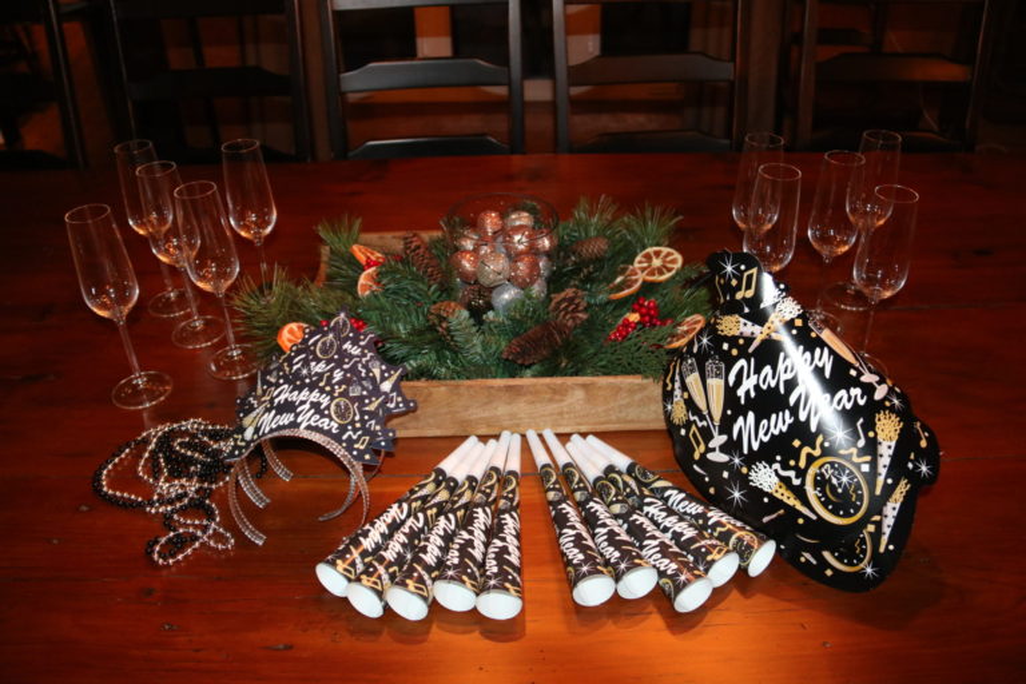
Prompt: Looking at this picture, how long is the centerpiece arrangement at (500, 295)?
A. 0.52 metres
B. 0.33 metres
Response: A

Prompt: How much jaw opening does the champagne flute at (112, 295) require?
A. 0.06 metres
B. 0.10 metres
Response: A

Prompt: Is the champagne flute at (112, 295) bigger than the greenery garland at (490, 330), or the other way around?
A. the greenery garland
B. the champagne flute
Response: A

